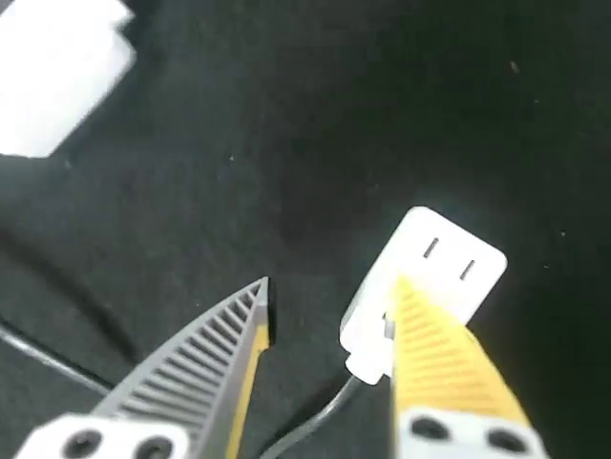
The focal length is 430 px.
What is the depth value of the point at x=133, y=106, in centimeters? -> 14.2 centimeters
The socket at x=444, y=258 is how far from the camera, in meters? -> 0.128 meters
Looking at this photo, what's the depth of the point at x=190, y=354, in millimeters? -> 96 millimeters
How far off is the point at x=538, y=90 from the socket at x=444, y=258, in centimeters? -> 5.9 centimeters
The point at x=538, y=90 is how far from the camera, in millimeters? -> 132 millimeters
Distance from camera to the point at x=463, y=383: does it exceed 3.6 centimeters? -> yes
